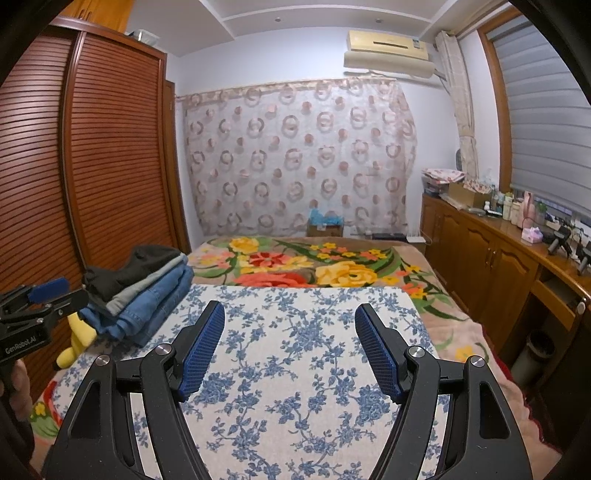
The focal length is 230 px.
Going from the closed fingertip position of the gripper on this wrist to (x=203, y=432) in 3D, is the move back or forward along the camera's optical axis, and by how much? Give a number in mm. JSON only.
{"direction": "forward", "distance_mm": 71}

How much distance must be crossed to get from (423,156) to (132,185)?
2337mm

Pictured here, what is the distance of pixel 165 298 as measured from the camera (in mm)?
438

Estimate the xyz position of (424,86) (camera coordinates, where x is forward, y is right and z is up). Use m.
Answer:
(1.532, 1.322, 1.557)

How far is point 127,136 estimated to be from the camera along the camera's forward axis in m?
0.854

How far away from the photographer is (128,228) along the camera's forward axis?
95.0 cm

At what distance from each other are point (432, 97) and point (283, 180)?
177.3cm

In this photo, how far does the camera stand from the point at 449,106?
1.553m

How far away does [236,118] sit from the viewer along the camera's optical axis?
75.12 inches

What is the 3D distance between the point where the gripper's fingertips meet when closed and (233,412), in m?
0.242

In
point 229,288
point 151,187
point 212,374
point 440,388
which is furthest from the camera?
point 151,187

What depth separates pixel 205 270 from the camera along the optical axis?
3.815 feet

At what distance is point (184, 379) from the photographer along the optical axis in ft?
0.214

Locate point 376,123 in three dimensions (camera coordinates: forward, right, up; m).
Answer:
(1.758, 0.790, 1.106)

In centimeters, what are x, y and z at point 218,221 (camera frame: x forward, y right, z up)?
(231.2, -74.1, 24.8)

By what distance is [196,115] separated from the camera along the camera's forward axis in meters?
1.914

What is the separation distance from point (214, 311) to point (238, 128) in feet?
7.265

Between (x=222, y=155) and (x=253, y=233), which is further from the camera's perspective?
(x=253, y=233)

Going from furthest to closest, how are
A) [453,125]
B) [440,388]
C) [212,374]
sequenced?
[453,125] → [212,374] → [440,388]

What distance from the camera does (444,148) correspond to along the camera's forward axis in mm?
1733

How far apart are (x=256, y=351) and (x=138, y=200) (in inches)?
42.85

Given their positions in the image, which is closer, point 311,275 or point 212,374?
point 212,374

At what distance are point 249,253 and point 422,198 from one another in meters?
1.738

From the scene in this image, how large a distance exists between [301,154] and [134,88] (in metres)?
1.526

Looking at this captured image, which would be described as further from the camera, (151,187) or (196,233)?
(196,233)

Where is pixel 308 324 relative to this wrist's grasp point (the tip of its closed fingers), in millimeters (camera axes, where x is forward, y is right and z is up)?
(274, 34, -109)

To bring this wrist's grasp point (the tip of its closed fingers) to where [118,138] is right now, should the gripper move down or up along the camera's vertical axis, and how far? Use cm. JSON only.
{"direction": "up", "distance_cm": 56.0}
